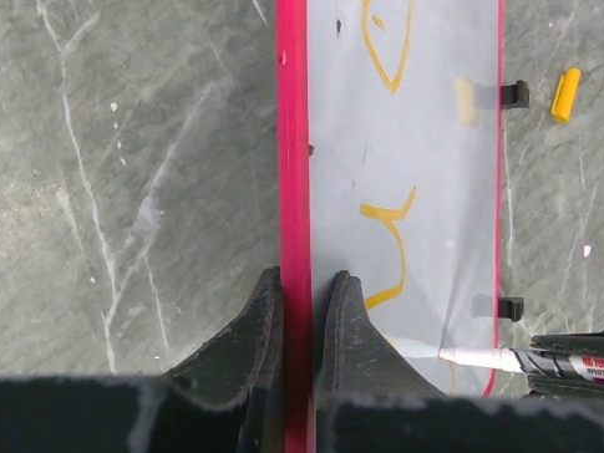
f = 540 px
Q1. How far from point (425, 35) is point (72, 1)? (Unit: metres)
A1. 0.191m.

Q2. How far from point (44, 243) is point (511, 415)? (Unit: metres)
A2. 0.299m.

Q3. How far from point (156, 59) is point (430, 49)? (Unit: metres)
A3. 0.162m.

